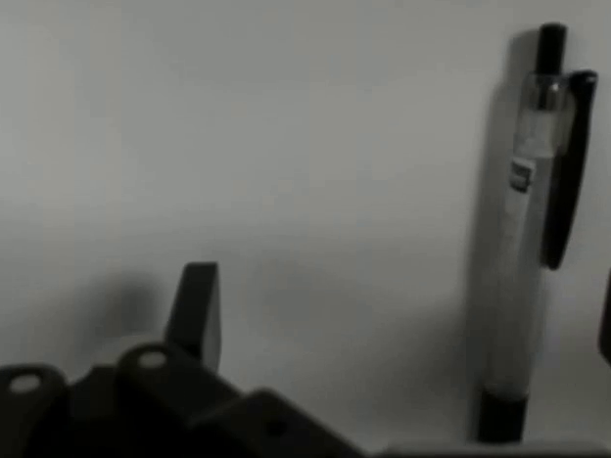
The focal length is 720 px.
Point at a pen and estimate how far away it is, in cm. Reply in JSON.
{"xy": [554, 112], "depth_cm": 15.4}
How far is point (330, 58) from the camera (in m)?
0.157
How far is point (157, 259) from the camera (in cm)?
17.4
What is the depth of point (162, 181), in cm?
16.7
